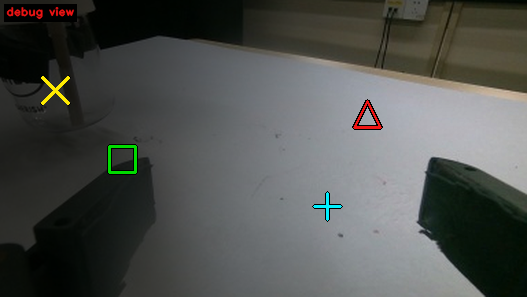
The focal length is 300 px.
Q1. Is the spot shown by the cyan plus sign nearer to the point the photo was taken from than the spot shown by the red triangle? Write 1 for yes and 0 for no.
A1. 1

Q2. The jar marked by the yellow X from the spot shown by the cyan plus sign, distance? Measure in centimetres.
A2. The distance is about 21.4 cm.

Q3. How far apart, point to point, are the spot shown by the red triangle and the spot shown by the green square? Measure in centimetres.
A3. About 24.5 cm apart.

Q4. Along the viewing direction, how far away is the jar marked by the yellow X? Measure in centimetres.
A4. The depth is 21.7 cm.

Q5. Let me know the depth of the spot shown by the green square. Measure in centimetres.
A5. The depth is 24.9 cm.

